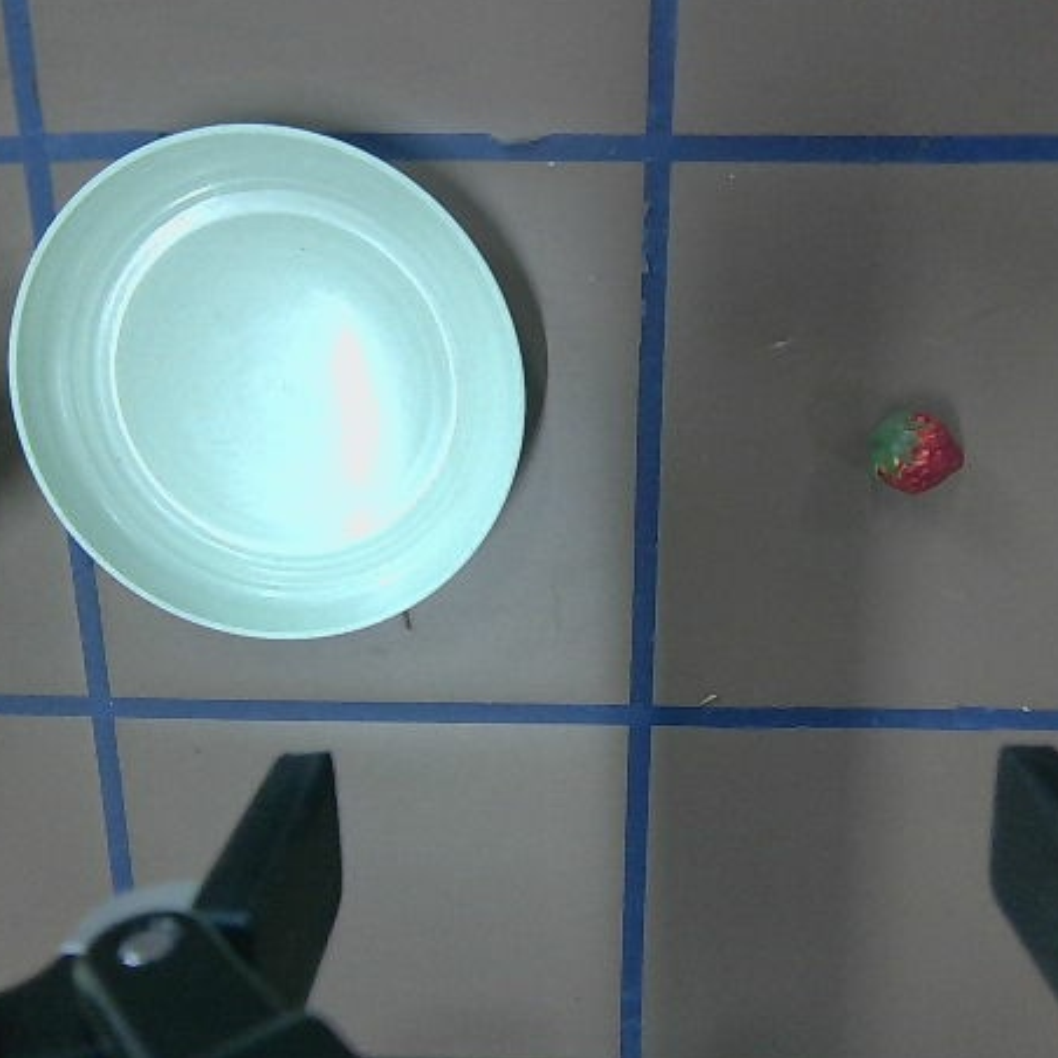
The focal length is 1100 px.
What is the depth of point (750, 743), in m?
0.482
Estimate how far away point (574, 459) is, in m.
0.448
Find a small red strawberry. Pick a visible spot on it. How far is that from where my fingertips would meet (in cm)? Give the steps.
Where the fingertips would meet: pixel (664, 772), depth ≈ 15.9 cm
Small red strawberry: pixel (911, 450), depth ≈ 41.6 cm
Ahead = object depth - fingertip depth = 41.6 - 15.9 = 25.7 cm
Right of the fingertips ≈ 11.2 cm
Down from the fingertips ≈ -6.0 cm
Total distance = sqrt(ahead^2 + right^2 + down^2) = sqrt(25.7^2 + 11.2^2 + (-6.0)^2) = 28.7 cm
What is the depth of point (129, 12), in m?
0.405
